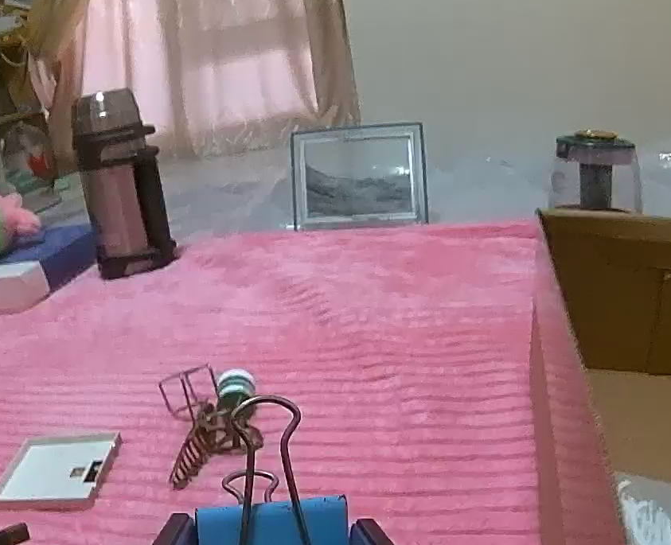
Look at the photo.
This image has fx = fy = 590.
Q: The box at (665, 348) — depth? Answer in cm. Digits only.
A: 42.1
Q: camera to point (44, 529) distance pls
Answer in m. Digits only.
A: 0.340
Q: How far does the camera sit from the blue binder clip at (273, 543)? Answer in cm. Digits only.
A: 12.7
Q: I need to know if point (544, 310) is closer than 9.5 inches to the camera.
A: no
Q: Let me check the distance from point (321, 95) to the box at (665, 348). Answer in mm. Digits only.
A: 1905
